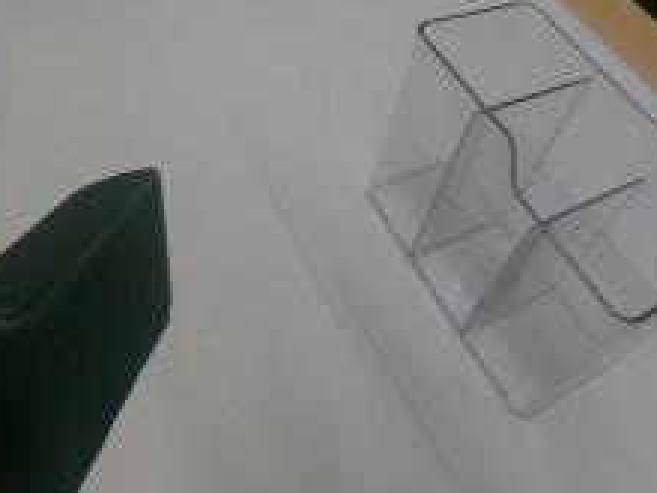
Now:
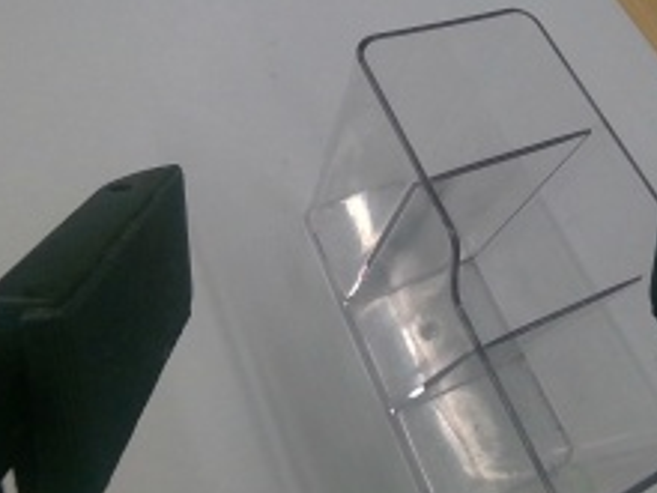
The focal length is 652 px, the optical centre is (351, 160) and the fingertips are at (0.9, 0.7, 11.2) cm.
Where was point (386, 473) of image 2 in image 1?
[463, 383]
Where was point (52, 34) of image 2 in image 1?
[139, 74]
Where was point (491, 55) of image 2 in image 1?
[514, 31]
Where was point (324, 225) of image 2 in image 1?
[384, 199]
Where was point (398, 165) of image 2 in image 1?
[451, 123]
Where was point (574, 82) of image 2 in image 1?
[575, 47]
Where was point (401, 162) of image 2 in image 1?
[462, 104]
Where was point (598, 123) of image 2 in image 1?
[597, 72]
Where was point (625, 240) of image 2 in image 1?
[633, 151]
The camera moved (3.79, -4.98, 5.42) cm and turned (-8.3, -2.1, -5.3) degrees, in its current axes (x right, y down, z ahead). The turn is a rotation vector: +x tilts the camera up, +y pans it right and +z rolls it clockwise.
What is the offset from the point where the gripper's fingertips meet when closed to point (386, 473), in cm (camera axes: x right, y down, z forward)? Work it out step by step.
Match in image 1: (463, 383)
Lens distortion: small
With the camera's turn undone = (463, 383) rotated by (8.3, 2.1, 5.3) degrees = (467, 293)
Disparity in y = 293 - 473 = -180 px
Pixels from centre = 293 - 160 = 133 px
Depth = (focal length × move down - pixels from centre × move ahead) / disparity = (652 × (-4.98) - 133 × 5.42) / (-180) = (-3246.96 - 720.86) / (-180) = -3967.82 / (-180) = 22.0 cm
Right of the camera = (x - centre x) × depth / focal length = (386 - 351) × 22.0 / 652 = 1.2 cm
Down from the camera = (y - centre y) × depth / focal length = (473 - 160) × 22.0 / 652 = 10.6 cm
From the fingertips = (right, down, depth) - fingertips = (1.2, 10.6, 22.0) - (0.9, 0.7, 11.2) = (0.3, 9.9, 10.8) cm
Between the fingers? no
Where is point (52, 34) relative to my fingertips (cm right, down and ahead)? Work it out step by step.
Match in image 1: (139, 74)
Lens distortion: small
With the camera's turn undone = (139, 74) rotated by (8.3, 2.1, 5.3) degrees = (172, -42)
Disparity in x = 172 - 52 = 120 px
Pixels from centre = 172 - 351 = -179 px
Depth = (focal length × move right - pixels from centre × move ahead) / disparity = (652 × 3.79 - (-179) × 5.42) / 120 = (2471.08 - (-970.18)) / 120 = 3441.26 / 120 = 28.7 cm
Right of the camera = (x - centre x) × depth / focal length = (52 - 351) × 28.7 / 652 = -13.2 cm
Down from the camera = (y - centre y) × depth / focal length = (34 - 160) × 28.7 / 652 = -5.5 cm
From the fingertips = (right, down, depth) - fingertips = (-13.2, -5.5, 28.7) - (0.9, 0.7, 11.2) = (-14.1, -6.2, 17.5) cm
Between the fingers? no
